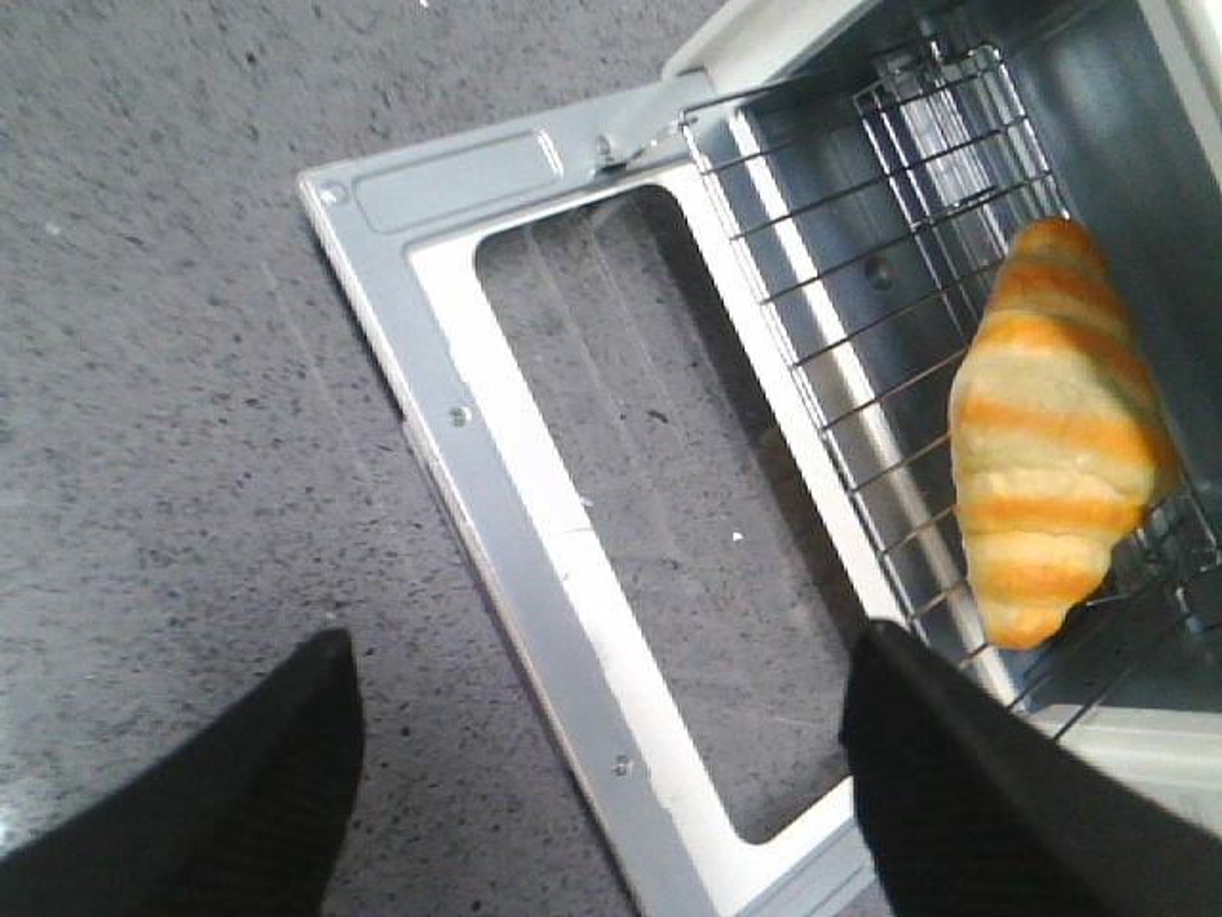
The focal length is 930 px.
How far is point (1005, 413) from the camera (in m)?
0.304
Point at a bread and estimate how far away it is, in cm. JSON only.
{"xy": [1062, 449], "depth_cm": 29.6}
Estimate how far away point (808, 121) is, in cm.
38.3
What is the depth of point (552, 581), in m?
0.293
